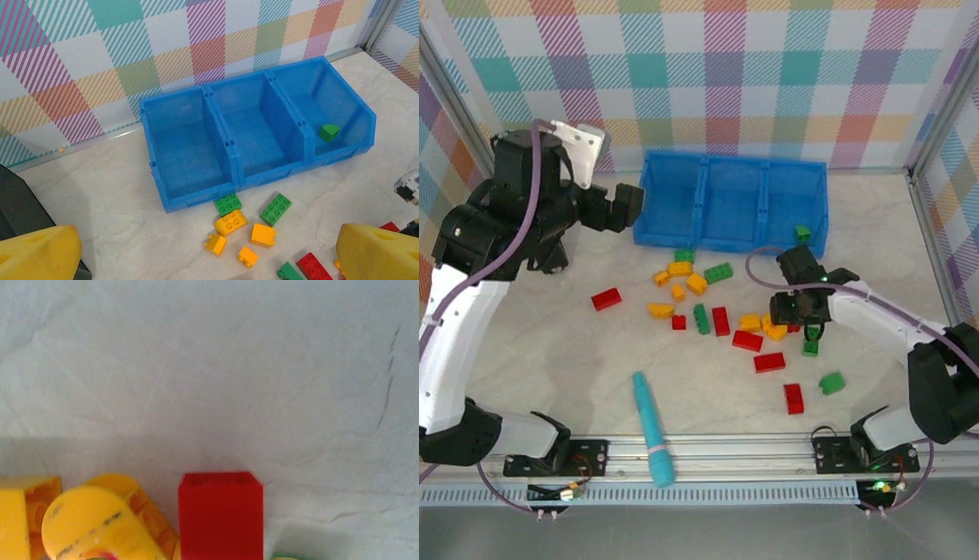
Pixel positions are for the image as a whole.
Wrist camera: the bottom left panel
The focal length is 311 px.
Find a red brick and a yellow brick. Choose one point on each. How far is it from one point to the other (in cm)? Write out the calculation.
Red brick: pixel (222, 528), depth ≈ 11.7 cm
Yellow brick: pixel (115, 551), depth ≈ 11.8 cm
Offset in the image plane ≈ 4.2 cm
Depth offset = 11.8 − 11.7 = 0.1 cm
Total distance = √(offset in the image plane² + depth offset²) = √(4.2² + 0.1²) = 4.2 cm
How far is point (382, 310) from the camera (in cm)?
13.3
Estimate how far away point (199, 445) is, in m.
0.14
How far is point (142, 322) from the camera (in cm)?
14.0
